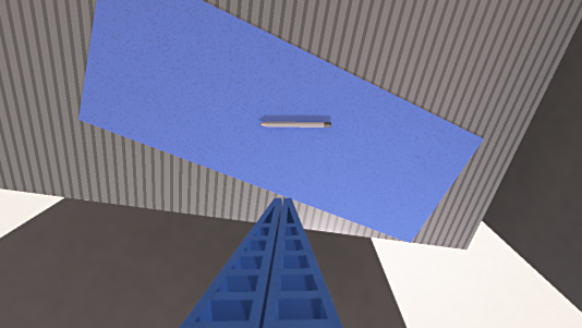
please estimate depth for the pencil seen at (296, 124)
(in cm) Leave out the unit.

41.8

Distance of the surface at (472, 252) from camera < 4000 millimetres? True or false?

True

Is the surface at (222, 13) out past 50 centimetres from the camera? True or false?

False

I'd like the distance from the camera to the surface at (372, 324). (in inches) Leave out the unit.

27.6

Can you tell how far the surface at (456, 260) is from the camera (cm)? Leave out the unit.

160.8

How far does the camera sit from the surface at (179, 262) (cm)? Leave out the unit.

81.2

